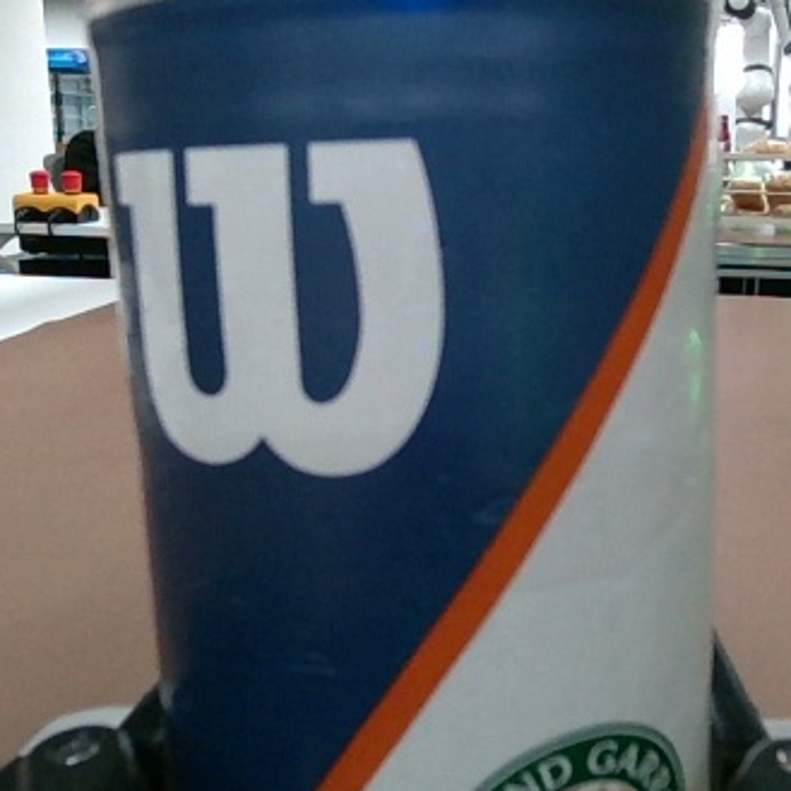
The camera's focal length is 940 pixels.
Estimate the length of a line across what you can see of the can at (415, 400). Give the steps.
Actual span ≈ 6.1 cm
Opposite edges: (135, 400), (712, 400)
Apparent span = 712 - 135 = 577 px
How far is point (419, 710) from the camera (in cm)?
9.1
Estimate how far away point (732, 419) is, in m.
0.65
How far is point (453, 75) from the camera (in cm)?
8.0
